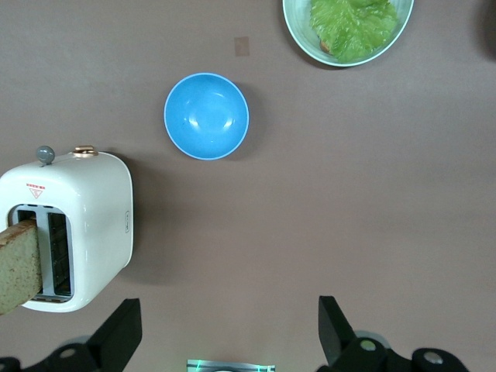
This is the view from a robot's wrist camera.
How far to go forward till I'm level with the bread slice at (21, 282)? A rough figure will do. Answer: 9 in.
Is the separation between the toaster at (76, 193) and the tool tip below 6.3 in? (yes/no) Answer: No.
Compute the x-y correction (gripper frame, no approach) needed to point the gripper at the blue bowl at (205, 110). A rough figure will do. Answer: Left: 3 in and up: 7 in.
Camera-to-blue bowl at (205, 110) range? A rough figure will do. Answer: 20 in.
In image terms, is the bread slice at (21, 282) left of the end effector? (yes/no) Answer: Yes.
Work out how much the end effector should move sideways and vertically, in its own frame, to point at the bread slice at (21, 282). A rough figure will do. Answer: Left: 12 in and down: 3 in.
